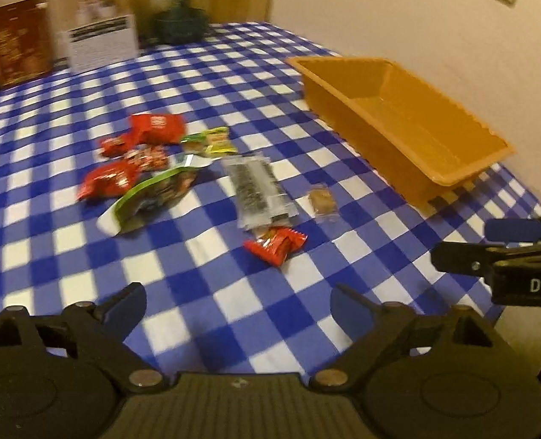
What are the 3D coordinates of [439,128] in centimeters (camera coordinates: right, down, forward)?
(25.1, -12.9, 40.7)

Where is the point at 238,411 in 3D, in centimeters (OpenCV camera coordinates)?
(-0.5, 3.6, 5.2)

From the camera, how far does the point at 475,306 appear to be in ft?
0.767

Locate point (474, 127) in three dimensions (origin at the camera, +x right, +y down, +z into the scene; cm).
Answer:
(28.4, -12.1, 35.9)

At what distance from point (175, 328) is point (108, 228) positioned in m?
0.110

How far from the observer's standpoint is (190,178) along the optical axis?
28.6cm

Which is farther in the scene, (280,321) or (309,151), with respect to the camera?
(309,151)

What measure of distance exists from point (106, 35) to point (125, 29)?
0.036 meters

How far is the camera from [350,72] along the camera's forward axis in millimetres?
432

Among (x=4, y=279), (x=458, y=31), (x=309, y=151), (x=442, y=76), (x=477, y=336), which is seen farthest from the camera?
(x=442, y=76)

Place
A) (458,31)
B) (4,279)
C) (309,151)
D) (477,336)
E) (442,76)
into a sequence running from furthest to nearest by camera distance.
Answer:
(442,76) → (458,31) → (309,151) → (4,279) → (477,336)

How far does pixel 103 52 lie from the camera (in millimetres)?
458

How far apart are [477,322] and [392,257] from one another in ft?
0.618

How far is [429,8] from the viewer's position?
15.83 inches

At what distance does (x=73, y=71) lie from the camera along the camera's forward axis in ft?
1.474

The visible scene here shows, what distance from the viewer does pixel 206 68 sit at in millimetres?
486

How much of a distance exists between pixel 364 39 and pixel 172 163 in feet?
1.582

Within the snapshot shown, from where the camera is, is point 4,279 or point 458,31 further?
point 458,31

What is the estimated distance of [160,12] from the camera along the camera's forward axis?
0.505m

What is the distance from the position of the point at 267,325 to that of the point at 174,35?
1.911ft

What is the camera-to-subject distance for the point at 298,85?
474mm

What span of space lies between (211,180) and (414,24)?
0.460 m

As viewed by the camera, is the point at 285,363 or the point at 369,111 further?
the point at 369,111
